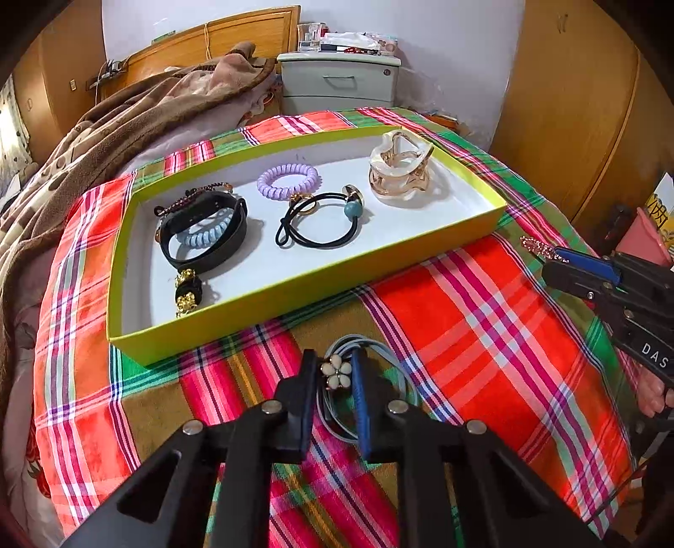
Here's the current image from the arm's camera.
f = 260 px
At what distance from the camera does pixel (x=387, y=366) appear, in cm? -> Along the camera's viewing axis, pixel (x=387, y=366) is 12.4cm out.
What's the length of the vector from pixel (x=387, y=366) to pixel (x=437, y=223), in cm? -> From pixel (x=387, y=366) to pixel (x=437, y=223) it is 12.4cm.
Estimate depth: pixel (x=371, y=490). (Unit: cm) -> From the viewpoint of this photo, pixel (x=371, y=490) is 9.1cm away.
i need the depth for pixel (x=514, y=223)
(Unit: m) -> Pixel (x=514, y=223) has a depth from the camera of 0.200m.
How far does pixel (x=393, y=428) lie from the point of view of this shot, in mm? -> From the lens, pixel (x=393, y=428) is about 71mm away.
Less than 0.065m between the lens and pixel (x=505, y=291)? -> No
